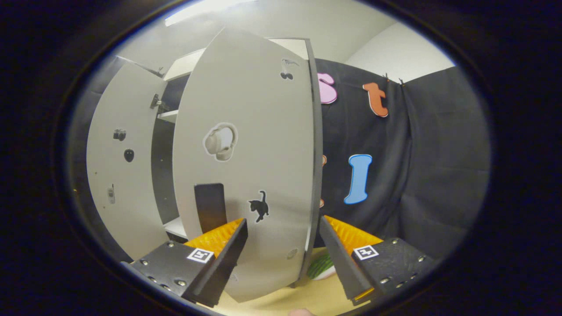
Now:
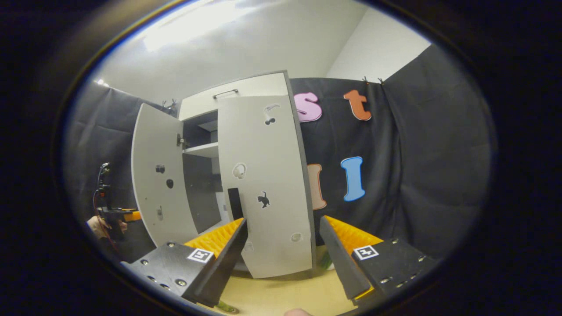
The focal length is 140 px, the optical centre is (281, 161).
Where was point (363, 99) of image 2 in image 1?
[382, 94]
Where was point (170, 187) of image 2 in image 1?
[129, 160]
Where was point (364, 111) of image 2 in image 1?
[382, 107]
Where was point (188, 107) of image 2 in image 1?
[178, 67]
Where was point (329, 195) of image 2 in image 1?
[329, 194]
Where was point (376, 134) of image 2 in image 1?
[390, 134]
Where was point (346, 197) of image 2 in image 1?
[346, 199]
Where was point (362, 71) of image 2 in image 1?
[383, 68]
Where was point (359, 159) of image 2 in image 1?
[369, 157]
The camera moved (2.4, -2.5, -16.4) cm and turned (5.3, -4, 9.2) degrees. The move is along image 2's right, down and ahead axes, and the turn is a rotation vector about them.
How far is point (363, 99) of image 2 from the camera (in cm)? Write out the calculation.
In image 1: (382, 94)
Lens distortion: too large to triangulate
Depth ≈ 82.6 cm
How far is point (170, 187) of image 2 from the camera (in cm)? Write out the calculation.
In image 1: (129, 160)
Lens distortion: too large to triangulate
Depth ≈ 40.2 cm
